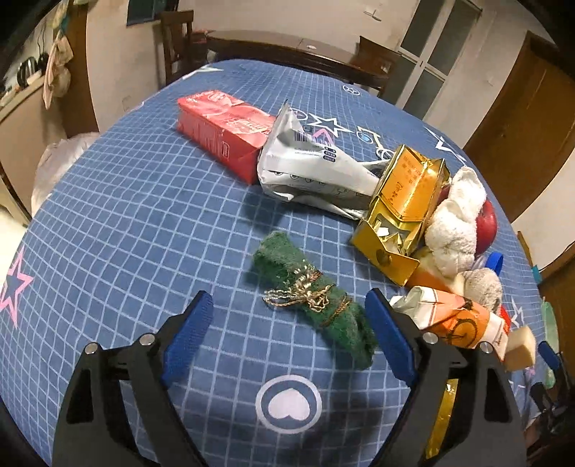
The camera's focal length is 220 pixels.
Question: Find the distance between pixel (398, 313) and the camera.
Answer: around 89 millimeters

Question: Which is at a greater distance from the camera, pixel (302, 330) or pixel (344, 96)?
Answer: pixel (344, 96)

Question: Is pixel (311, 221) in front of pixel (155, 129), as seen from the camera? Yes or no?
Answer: yes

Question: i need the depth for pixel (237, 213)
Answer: around 168 millimeters

